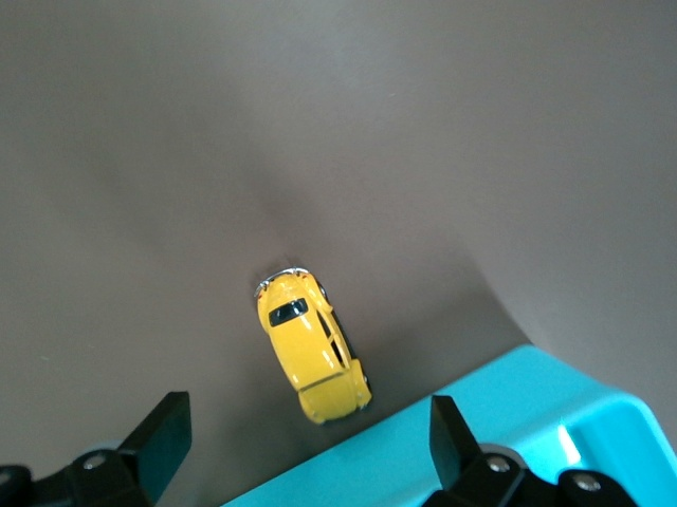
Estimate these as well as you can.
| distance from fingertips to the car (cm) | 10 |
